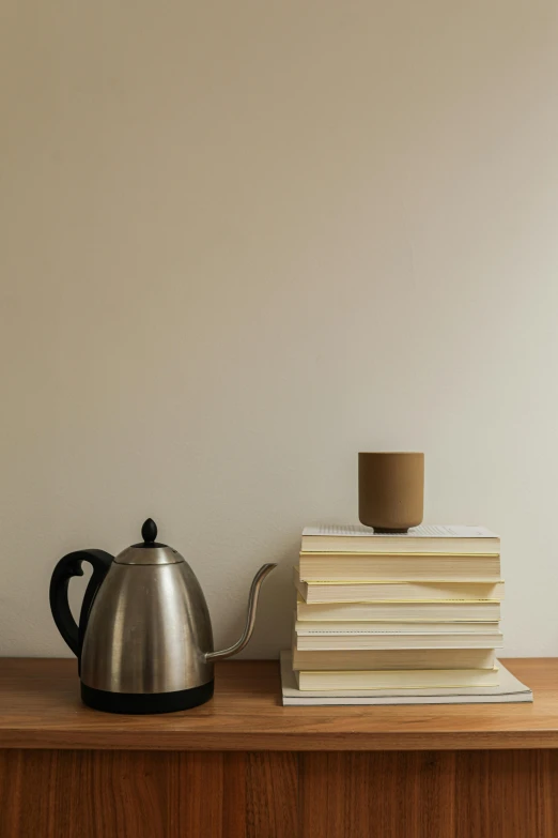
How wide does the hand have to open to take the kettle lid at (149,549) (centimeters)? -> My estimate is 6 centimeters.
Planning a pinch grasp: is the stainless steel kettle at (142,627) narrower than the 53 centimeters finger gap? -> Yes.
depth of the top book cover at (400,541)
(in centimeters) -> Depth: 126 centimeters.
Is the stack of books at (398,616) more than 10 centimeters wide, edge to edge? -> Yes.
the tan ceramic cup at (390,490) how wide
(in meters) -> About 0.07 meters.
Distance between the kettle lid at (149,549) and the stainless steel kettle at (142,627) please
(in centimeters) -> I get 9 centimeters.
